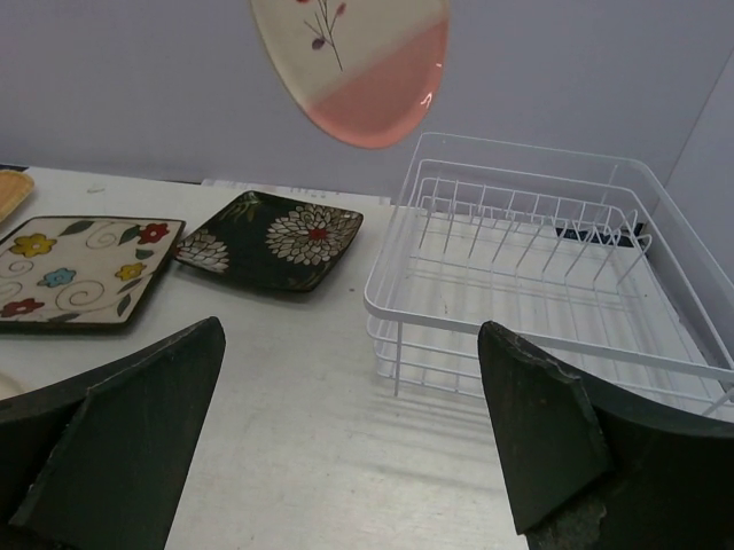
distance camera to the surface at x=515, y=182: 701 millimetres.
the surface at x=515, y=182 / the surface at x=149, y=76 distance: 587 millimetres.
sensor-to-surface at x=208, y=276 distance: 545 millimetres.
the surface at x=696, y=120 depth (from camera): 612 millimetres.
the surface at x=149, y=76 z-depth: 679 millimetres.
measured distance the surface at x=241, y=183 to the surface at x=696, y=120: 689 millimetres.
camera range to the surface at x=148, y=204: 677 millimetres.
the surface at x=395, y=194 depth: 753 millimetres.
